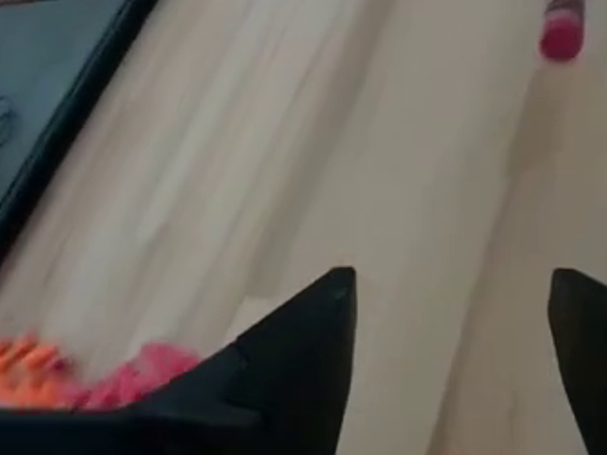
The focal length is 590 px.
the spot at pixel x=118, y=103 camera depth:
51.8 centimeters
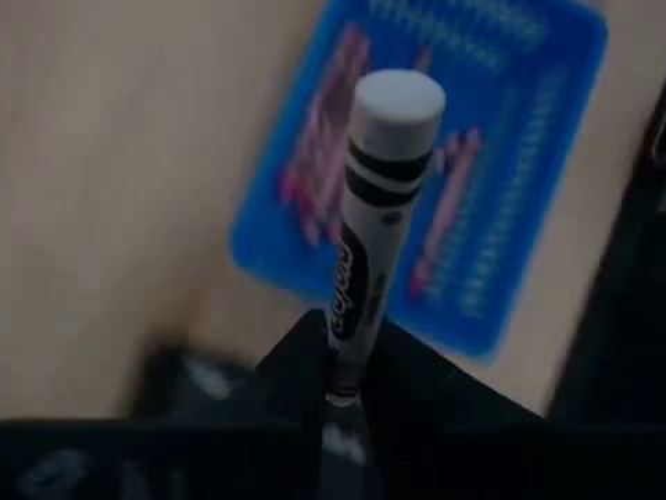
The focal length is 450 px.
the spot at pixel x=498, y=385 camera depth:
25.1 centimeters
